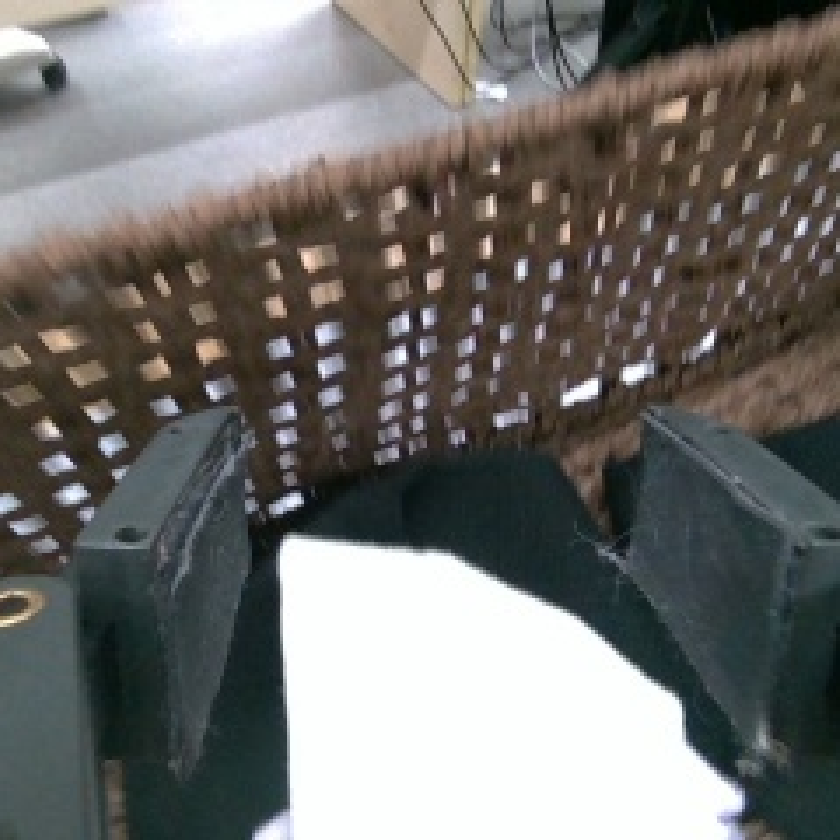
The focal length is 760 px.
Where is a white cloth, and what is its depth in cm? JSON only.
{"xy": [481, 726], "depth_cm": 14.2}
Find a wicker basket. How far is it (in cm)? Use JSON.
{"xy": [726, 236], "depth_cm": 21.5}
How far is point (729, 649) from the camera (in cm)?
8.2
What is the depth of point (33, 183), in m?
1.388
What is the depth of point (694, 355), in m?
0.260
